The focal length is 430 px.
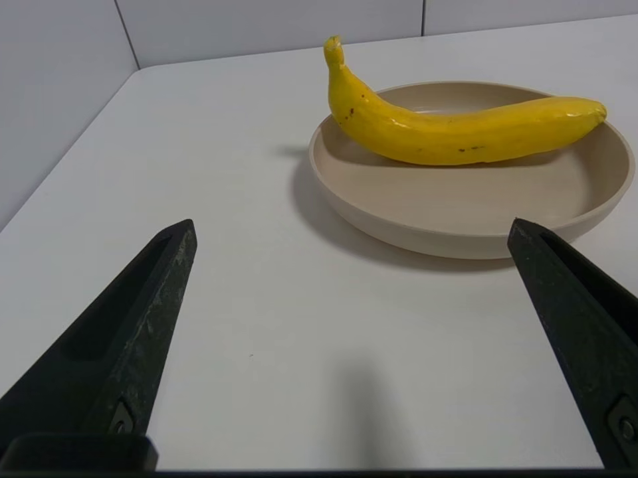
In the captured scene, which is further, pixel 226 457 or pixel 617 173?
pixel 617 173

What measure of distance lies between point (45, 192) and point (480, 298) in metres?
0.36

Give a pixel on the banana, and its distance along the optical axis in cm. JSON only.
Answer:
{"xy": [456, 122], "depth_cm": 30.5}

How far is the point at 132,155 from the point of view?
0.41 meters

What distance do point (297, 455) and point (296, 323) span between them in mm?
70

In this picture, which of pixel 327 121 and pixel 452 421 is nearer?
pixel 452 421

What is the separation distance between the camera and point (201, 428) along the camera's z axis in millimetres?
197

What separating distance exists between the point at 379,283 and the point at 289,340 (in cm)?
6.3

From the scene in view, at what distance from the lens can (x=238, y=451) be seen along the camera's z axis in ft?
0.61

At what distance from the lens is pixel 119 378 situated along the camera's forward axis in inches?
2.87

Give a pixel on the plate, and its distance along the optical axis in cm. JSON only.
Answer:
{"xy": [462, 198], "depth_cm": 29.8}

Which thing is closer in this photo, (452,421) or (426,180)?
(452,421)

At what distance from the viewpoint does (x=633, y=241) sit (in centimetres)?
26.0

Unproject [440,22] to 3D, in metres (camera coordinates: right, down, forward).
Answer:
(0.167, -0.298, 0.587)

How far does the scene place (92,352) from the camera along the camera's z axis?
0.249 feet

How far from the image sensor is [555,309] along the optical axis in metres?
0.10

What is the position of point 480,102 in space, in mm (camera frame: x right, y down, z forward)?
(138, -117, 366)

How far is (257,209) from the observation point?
32.0 centimetres

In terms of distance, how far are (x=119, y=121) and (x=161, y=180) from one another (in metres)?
0.15
